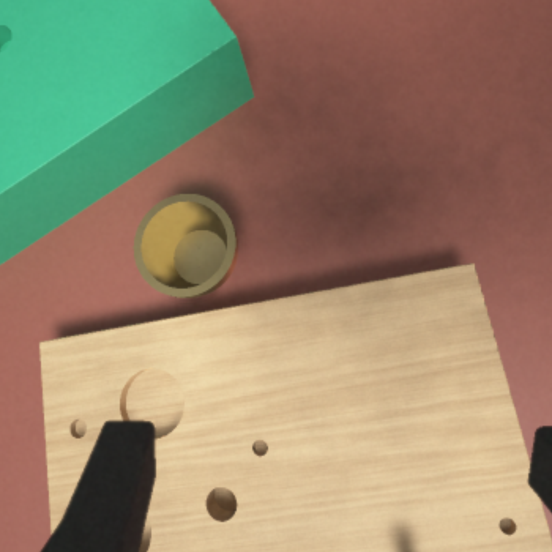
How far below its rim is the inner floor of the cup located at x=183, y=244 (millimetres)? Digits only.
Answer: 30
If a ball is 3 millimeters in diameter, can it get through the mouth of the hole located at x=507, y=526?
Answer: Yes.
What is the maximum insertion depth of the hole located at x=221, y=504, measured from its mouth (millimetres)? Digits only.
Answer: 16
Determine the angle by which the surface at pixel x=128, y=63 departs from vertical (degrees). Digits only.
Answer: 90
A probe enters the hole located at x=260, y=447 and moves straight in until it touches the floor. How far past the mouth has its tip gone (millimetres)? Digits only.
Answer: 7
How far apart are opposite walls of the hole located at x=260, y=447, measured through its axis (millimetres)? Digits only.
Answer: 7
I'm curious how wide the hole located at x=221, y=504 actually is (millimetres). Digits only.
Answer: 14
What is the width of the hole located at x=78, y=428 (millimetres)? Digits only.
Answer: 8
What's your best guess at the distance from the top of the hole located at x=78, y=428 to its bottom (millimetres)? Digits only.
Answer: 5
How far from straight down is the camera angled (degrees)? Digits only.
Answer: 10
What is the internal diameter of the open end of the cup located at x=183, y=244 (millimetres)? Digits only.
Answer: 40
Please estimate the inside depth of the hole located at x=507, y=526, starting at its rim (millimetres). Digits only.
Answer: 6
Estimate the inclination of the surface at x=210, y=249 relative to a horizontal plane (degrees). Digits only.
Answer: 0
